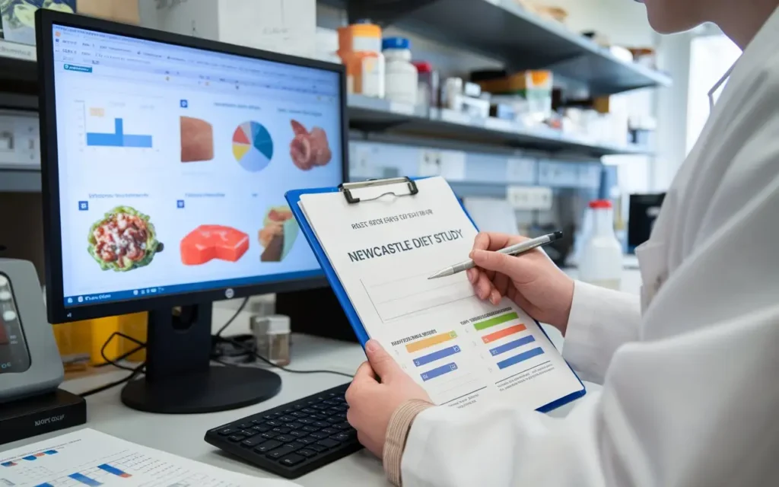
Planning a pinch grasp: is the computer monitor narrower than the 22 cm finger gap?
no
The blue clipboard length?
39.2 cm
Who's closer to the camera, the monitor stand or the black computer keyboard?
the black computer keyboard
